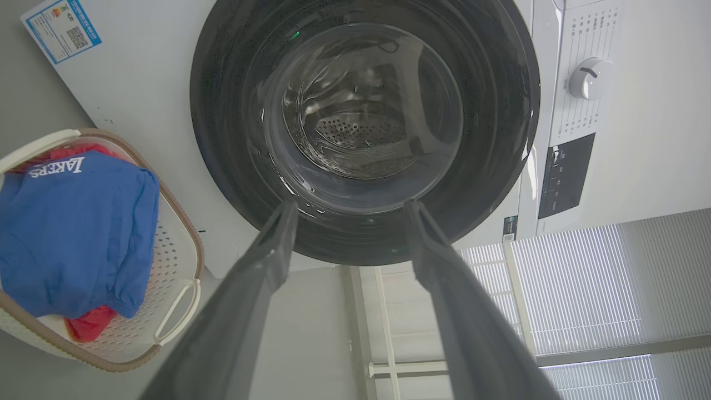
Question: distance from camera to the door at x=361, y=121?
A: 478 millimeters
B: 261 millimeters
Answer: A

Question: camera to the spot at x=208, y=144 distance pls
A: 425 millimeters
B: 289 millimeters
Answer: A

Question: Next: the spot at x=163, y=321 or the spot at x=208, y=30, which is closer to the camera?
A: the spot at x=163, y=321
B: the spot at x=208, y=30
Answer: B

